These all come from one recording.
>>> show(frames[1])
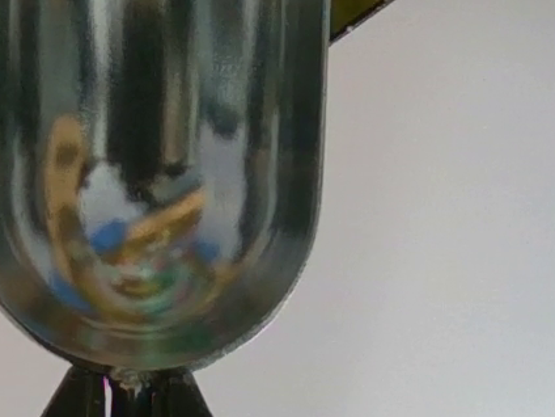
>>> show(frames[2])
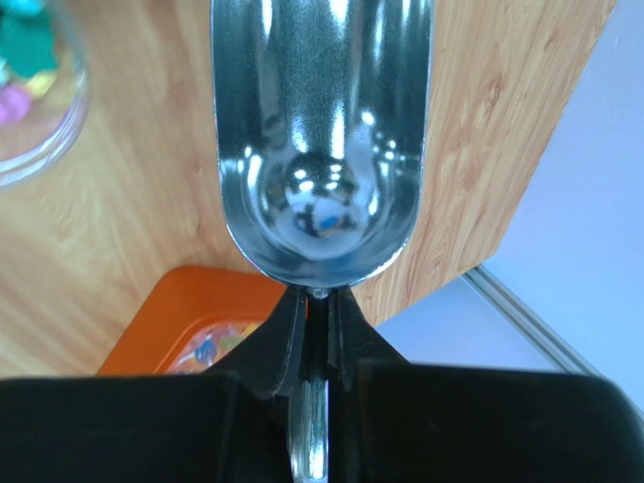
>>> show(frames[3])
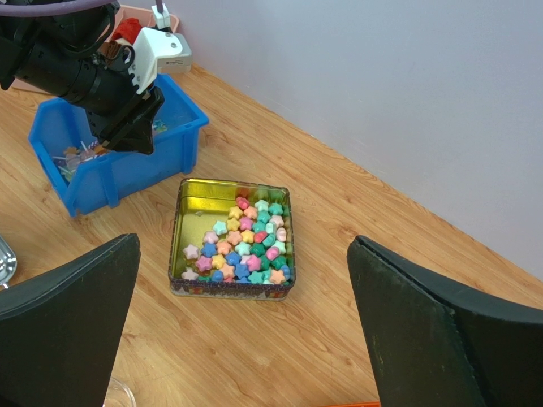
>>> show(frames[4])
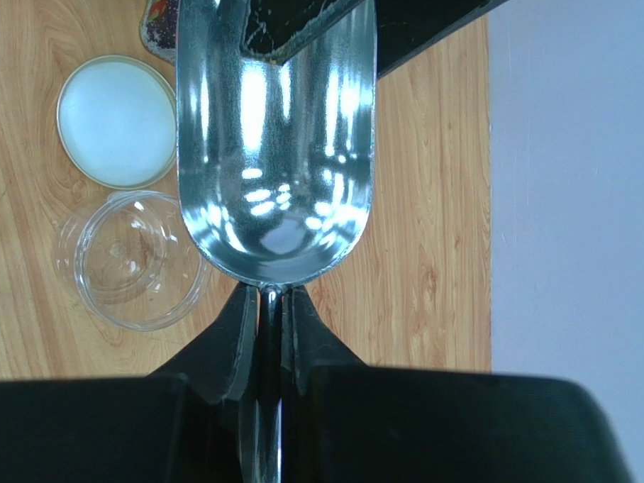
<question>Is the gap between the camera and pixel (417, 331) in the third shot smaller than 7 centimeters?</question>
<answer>No</answer>
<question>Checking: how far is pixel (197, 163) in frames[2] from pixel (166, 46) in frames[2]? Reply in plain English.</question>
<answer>Straight-line distance, pixel (197, 163) in frames[2] to pixel (166, 46) in frames[2]: 7.8 centimeters.</answer>
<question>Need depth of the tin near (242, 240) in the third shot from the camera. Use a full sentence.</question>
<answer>The distance from the camera to the tin near (242, 240) in the third shot is 55.7 centimeters.</answer>
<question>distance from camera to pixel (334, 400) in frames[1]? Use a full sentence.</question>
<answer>From where the picture was taken, pixel (334, 400) in frames[1] is about 59.8 centimeters away.</answer>
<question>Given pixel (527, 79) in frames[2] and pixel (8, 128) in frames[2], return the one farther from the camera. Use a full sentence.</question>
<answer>In terms of distance to the camera, between pixel (527, 79) in frames[2] and pixel (8, 128) in frames[2] the larger belongs to pixel (527, 79) in frames[2].</answer>
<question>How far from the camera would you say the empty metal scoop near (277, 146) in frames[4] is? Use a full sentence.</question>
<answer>The distance between the lens and the empty metal scoop near (277, 146) in frames[4] is 12.0 centimeters.</answer>
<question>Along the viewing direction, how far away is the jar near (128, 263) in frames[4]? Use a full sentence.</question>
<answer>The camera's distance to the jar near (128, 263) in frames[4] comes out to 30.8 centimeters.</answer>
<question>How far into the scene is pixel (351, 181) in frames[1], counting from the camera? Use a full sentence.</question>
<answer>Pixel (351, 181) in frames[1] lies at roughly 54.5 centimeters from the camera.</answer>
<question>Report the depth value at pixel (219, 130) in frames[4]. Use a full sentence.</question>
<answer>Pixel (219, 130) in frames[4] is at a depth of 11.6 centimeters.</answer>
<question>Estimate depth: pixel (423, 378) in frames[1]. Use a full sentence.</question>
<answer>Relative to the camera, pixel (423, 378) in frames[1] sits at a depth of 57.8 centimeters.</answer>
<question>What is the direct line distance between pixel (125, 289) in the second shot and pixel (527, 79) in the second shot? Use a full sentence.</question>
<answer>Going straight from pixel (125, 289) in the second shot to pixel (527, 79) in the second shot covers 42.1 centimeters.</answer>
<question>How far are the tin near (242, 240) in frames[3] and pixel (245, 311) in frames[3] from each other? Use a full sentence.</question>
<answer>Between the tin near (242, 240) in frames[3] and pixel (245, 311) in frames[3], the distance is 10.5 centimeters.</answer>
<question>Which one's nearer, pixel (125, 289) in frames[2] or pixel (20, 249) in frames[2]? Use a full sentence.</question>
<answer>Comparing how far pixel (125, 289) in frames[2] and pixel (20, 249) in frames[2] are from the camera, the nearer is pixel (20, 249) in frames[2].</answer>
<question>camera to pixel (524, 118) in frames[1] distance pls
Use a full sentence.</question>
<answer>The z-distance from the camera to pixel (524, 118) in frames[1] is 51.2 centimeters.</answer>
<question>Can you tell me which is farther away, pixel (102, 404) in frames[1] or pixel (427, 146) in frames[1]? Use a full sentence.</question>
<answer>Between pixel (102, 404) in frames[1] and pixel (427, 146) in frames[1], the object deeper in the scene is pixel (427, 146) in frames[1].</answer>
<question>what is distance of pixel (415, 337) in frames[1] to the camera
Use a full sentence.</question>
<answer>Relative to the camera, pixel (415, 337) in frames[1] sits at a depth of 57.0 centimeters.</answer>
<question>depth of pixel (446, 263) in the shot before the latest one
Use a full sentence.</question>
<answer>In camera coordinates, pixel (446, 263) in the shot before the latest one has a depth of 62.9 centimeters.</answer>
